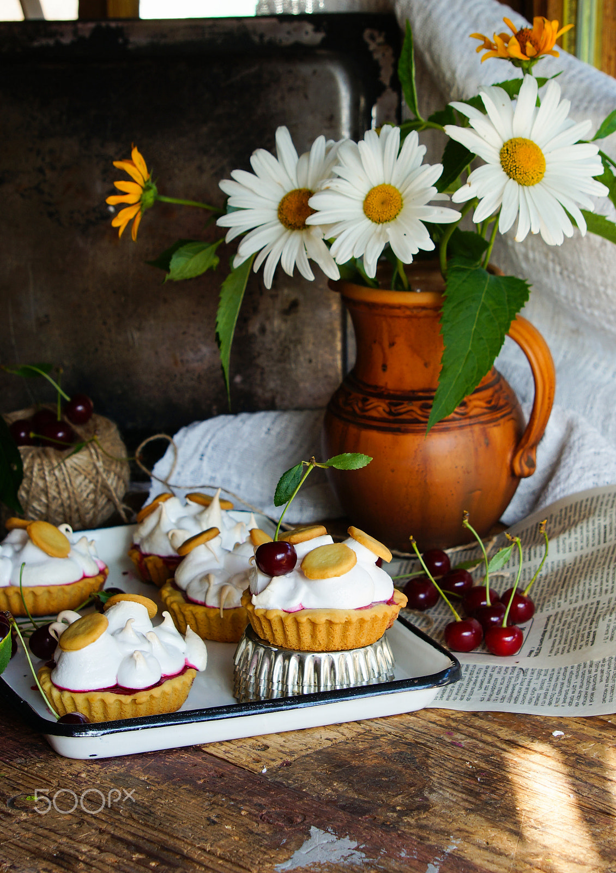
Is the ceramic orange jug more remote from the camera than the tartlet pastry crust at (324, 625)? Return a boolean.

True

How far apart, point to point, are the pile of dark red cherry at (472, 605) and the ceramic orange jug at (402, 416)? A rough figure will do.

127 mm.

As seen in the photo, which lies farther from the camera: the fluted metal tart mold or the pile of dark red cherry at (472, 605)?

The pile of dark red cherry.

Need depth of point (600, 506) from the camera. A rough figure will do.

856 mm.

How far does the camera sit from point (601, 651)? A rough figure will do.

707 mm.

